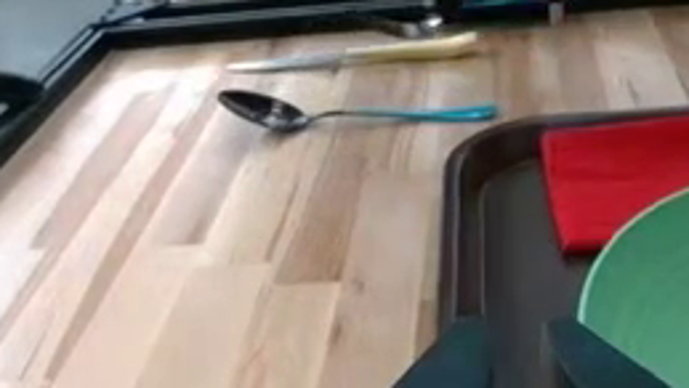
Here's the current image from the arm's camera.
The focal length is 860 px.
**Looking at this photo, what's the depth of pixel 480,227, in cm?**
49.9

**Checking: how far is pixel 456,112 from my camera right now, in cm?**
62.4

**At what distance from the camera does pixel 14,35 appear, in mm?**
3700

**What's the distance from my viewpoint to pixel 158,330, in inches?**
18.5

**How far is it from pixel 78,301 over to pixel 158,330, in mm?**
63

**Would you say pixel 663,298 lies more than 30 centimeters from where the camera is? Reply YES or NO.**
YES

